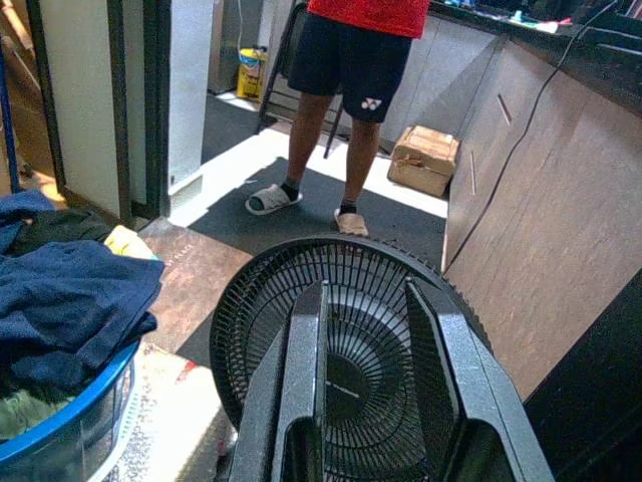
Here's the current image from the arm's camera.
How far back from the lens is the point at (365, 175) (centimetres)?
approximately 148.5 centimetres
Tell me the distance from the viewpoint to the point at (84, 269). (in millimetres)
approximately 407 millimetres
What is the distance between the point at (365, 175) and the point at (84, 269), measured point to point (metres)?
approximately 1.179 metres
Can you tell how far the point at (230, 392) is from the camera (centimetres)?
approximately 52.2 centimetres
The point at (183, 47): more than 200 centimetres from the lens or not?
no
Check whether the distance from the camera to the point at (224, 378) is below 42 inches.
yes
